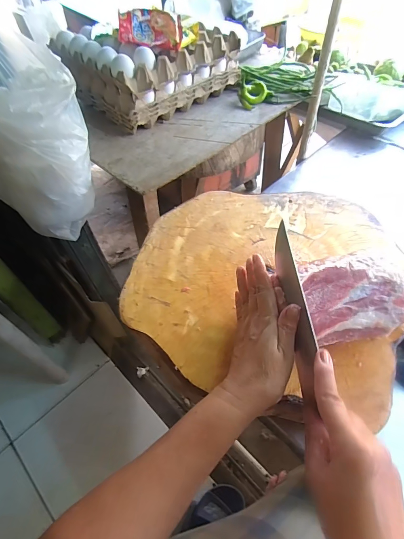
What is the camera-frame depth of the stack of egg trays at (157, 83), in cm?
67.2
